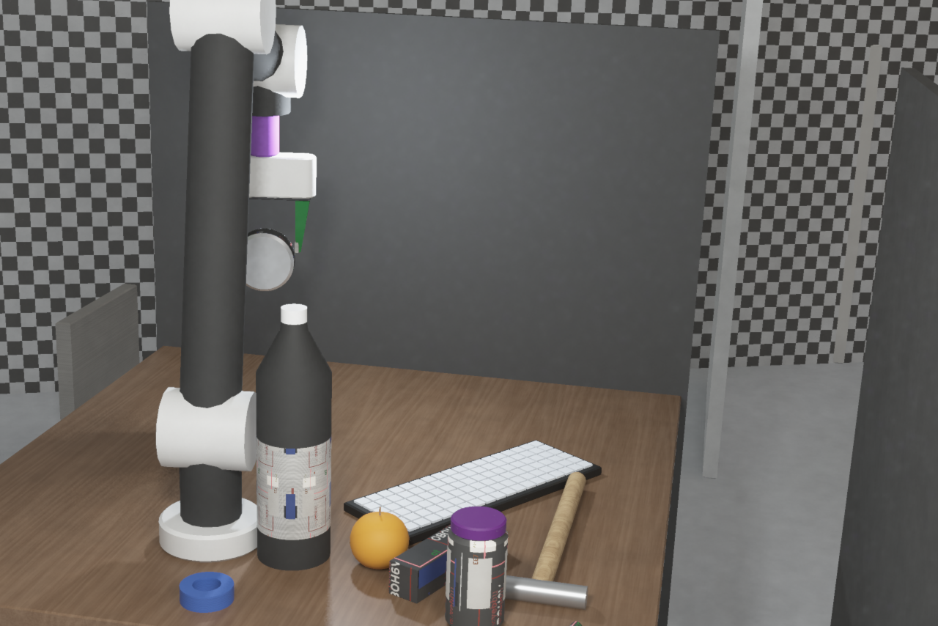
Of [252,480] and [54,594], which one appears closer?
[54,594]

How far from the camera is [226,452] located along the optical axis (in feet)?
5.108

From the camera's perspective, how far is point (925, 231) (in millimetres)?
1672

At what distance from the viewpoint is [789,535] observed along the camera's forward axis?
122.64 inches

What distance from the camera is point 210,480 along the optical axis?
5.184ft

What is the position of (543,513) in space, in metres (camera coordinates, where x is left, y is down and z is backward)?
(-0.098, 0.264, -1.752)

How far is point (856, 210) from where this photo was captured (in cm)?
424.1

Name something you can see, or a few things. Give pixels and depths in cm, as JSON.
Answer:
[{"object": "bottle", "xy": [293, 448], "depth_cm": 152.9}]

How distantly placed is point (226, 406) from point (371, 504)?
261 millimetres

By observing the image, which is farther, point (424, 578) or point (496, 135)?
point (496, 135)

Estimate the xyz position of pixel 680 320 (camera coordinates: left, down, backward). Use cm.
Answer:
(-34.7, 1.3, -218.2)

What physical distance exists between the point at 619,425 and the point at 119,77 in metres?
2.137

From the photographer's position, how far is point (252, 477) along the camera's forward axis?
182.9cm

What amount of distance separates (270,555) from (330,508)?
0.292ft

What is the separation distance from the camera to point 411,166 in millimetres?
2197

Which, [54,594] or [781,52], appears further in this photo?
[781,52]

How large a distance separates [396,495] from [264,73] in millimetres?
578

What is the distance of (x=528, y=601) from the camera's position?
1514 millimetres
